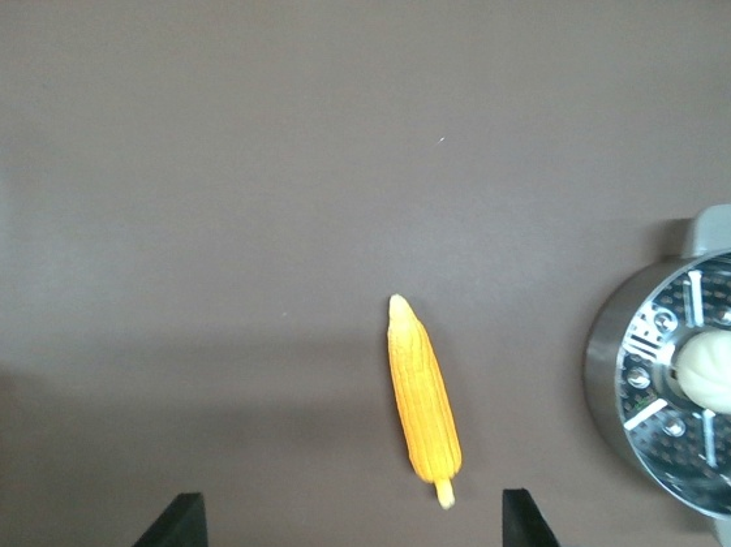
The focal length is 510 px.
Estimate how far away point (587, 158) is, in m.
0.490
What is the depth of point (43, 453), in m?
0.516
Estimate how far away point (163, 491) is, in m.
0.515
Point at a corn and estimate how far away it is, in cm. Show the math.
Location: (424, 405)
Opposite edges: (397, 295), (448, 509)
Size in the image = √((448 − 397)² + (509 − 295)²) = 220 px
Real size ≈ 21.4 cm
Depth = focal length × real size ÷ size in the image = 510 × 21.4 ÷ 220 = 49.6 cm
